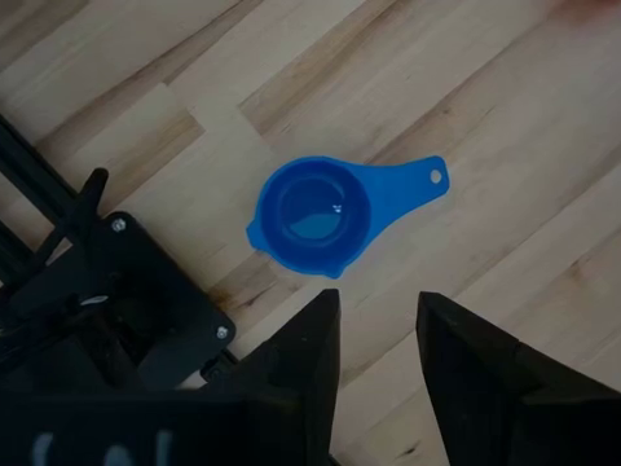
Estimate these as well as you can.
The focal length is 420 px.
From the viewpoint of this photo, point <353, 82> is 0.318 meters away.
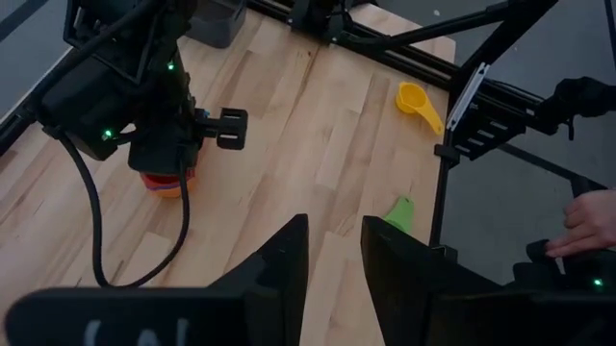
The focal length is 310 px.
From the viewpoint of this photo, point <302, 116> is 0.632 meters away.
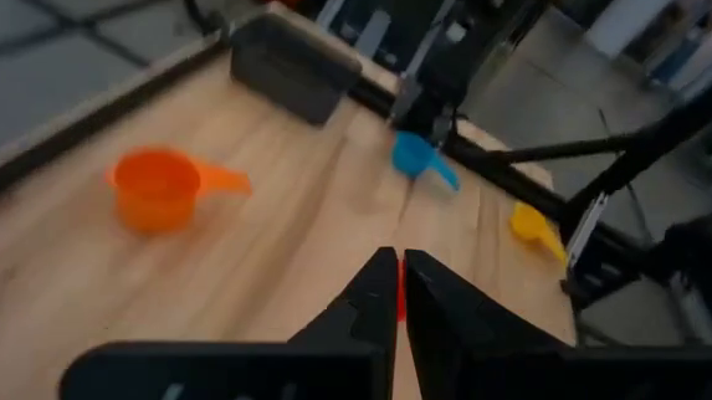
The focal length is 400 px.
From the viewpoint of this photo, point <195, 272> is 0.427 meters away.
